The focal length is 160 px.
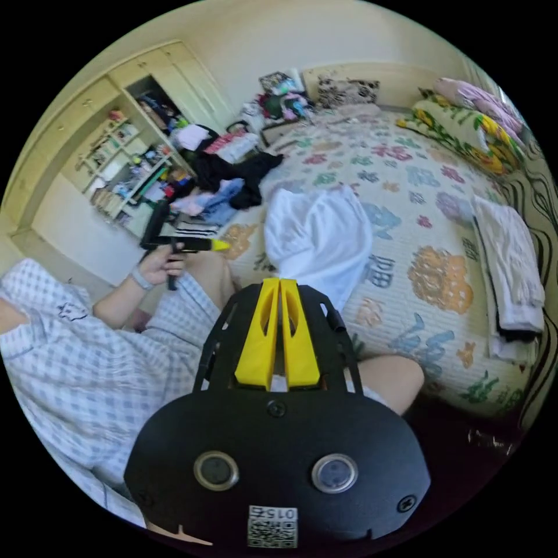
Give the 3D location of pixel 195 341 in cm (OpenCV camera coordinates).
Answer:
(-20.5, 14.5, 37.0)

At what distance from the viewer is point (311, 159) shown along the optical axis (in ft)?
2.431

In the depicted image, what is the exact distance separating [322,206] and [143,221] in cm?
245.8

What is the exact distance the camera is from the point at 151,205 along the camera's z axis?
5.916ft

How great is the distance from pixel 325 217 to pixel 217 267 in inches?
16.16

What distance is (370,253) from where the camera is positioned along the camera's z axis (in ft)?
1.297

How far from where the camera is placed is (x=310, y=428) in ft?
0.128

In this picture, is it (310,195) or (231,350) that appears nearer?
(231,350)

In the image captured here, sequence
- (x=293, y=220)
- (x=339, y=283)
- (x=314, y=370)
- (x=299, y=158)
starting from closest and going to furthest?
(x=314, y=370)
(x=339, y=283)
(x=293, y=220)
(x=299, y=158)

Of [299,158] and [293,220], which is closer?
[293,220]

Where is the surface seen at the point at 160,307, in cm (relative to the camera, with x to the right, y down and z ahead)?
(-32.6, 6.7, 39.3)

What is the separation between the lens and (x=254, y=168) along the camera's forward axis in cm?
77.0

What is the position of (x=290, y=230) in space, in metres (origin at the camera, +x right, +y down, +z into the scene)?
(0.048, -0.178, 0.529)

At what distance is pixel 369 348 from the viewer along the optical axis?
334 millimetres

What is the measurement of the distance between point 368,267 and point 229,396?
42.8 cm

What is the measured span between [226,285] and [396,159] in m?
0.950

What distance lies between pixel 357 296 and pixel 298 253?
0.203 meters

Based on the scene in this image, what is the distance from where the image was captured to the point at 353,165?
58.5 centimetres

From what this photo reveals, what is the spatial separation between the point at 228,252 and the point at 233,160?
1.266 meters

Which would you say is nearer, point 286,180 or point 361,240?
point 361,240

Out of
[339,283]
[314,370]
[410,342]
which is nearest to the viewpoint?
[314,370]

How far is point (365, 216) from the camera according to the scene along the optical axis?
0.450m

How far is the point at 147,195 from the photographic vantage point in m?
1.687
